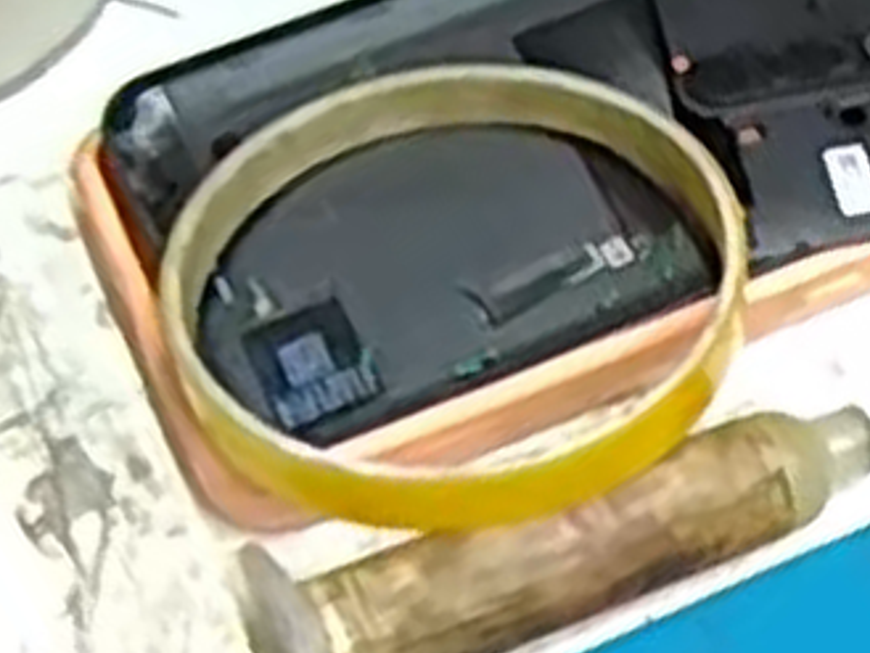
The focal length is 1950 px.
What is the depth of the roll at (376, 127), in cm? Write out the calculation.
Endpoints: (156, 298), (746, 298)
Physical size: about 8.5 cm
Apparent size = 746 - 156 = 590 px
Distance = focal length * physical size / apparent size = 1950 * 8.5 / 590 = 28.1 cm
